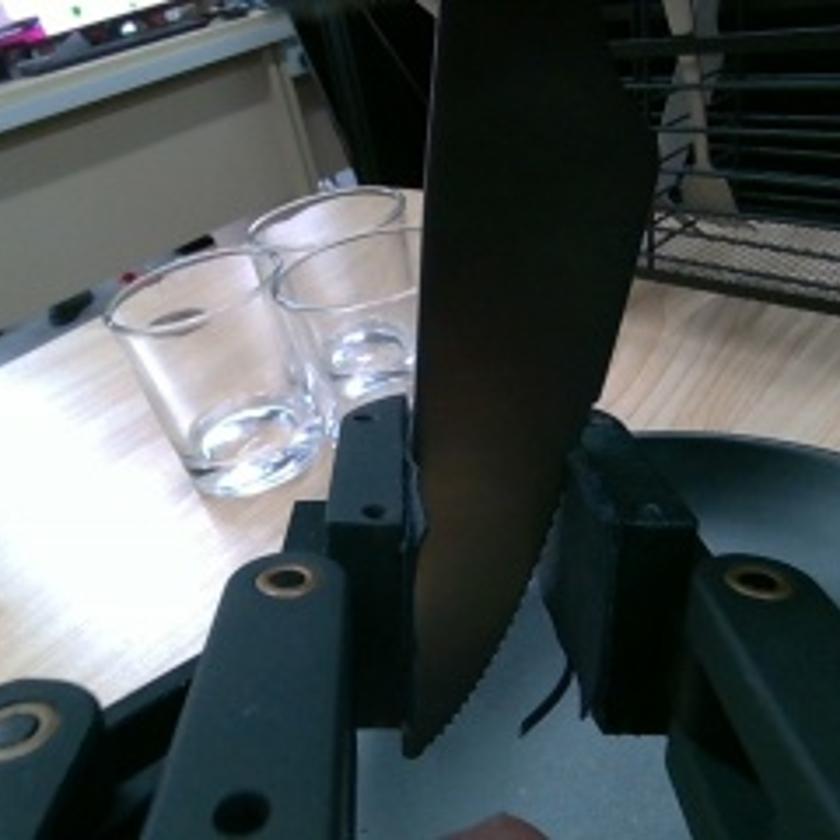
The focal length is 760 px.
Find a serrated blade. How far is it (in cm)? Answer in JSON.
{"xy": [540, 162], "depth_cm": 7.6}
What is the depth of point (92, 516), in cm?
33.4
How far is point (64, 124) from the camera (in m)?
1.54
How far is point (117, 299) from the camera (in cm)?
31.1
